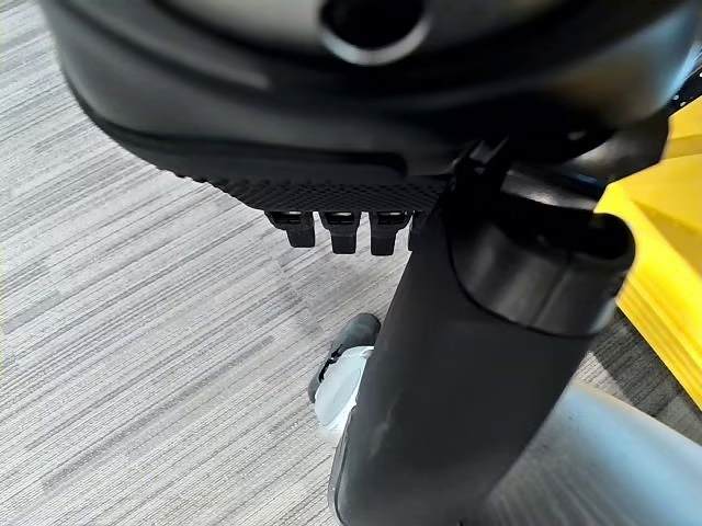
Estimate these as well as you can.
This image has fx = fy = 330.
For this image, determine the depth of the spot at column 195, row 311. A rough figure will do.
58cm
The spot at column 473, row 471 and the spot at column 343, row 208: how much farther off is the second one? A rough figure will do.
2cm
For this image, determine the depth of the spot at column 184, row 487. A rough figure will do.
53cm
distance from camera to the spot at column 682, row 476? A rough figure will do.
9cm
Please estimate how far the spot at column 94, row 473 lies from the spot at column 473, row 471. A rough figure will do.
70cm
What's the depth of the spot at column 94, row 473 in this frame? A rough figure will do.
53cm
